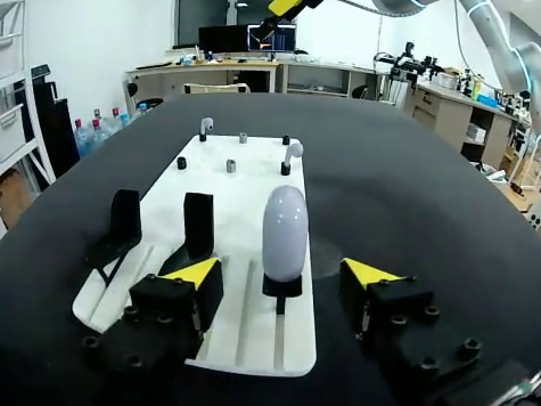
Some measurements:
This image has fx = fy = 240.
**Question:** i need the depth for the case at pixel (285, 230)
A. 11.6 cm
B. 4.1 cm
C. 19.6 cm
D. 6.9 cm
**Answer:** A

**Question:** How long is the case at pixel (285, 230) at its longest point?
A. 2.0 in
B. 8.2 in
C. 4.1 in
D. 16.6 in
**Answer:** A

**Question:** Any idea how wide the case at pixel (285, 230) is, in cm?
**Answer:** 2.3 cm.

